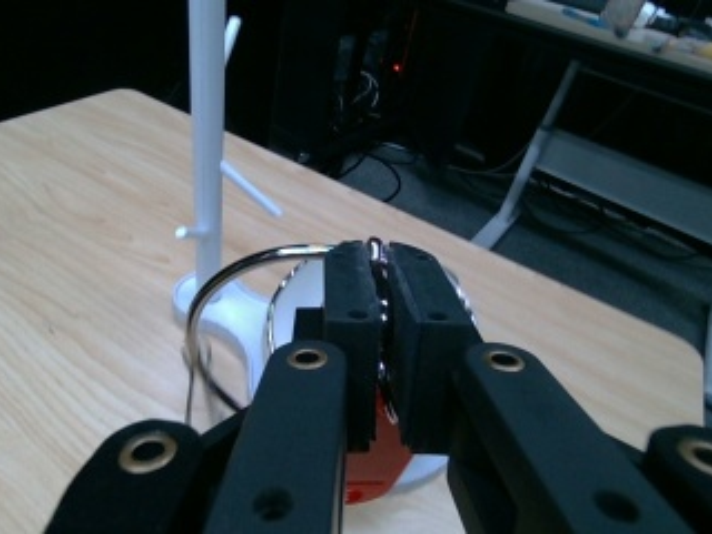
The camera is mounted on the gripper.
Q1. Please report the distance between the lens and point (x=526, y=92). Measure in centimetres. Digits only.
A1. 186.5

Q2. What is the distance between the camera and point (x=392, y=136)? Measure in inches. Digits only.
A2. 83.5

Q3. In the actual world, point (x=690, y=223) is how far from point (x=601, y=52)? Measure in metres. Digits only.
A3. 0.783

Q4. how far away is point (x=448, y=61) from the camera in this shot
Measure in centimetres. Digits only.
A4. 177.9

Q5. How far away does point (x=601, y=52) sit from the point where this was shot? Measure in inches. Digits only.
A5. 37.6

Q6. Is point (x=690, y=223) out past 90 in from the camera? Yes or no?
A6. No.

